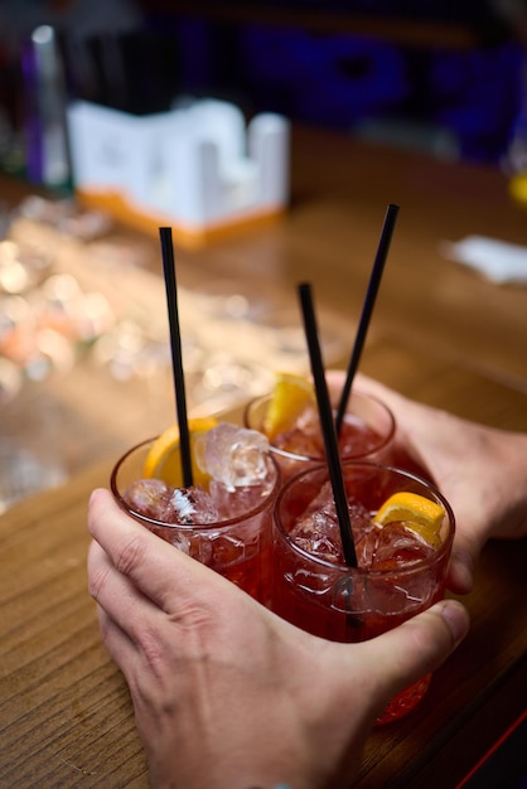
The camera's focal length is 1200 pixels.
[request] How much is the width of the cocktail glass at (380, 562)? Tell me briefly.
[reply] The cocktail glass at (380, 562) measures 8.9 cm across.
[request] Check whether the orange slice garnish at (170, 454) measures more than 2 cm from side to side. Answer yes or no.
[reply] Yes
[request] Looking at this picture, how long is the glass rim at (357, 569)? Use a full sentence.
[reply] A ruler laid along the glass rim at (357, 569) would read about 8.0 cm.
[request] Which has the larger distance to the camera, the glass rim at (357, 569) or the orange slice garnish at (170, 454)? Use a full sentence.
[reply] From the camera's viewpoint, the farther of the glass rim at (357, 569) and the orange slice garnish at (170, 454) is the orange slice garnish.
